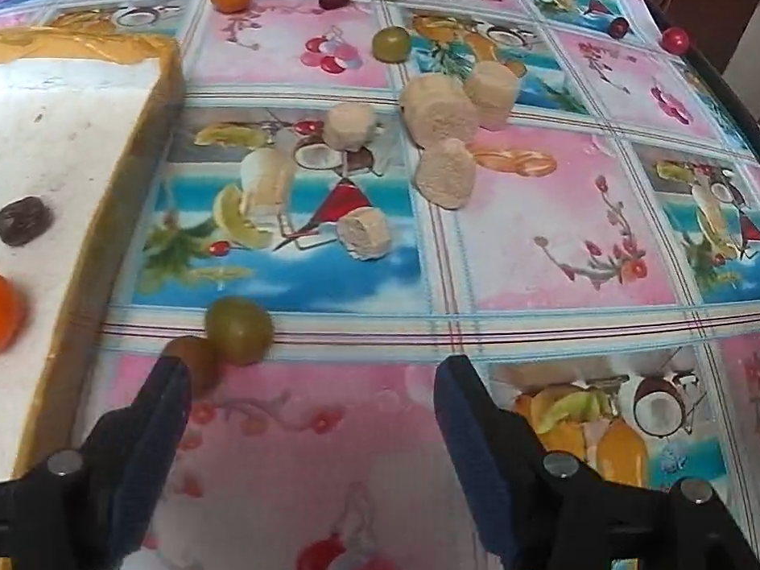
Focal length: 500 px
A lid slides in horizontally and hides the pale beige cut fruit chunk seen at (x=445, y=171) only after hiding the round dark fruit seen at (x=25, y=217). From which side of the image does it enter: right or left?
Left.
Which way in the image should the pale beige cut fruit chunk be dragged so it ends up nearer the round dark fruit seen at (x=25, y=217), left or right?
Left.
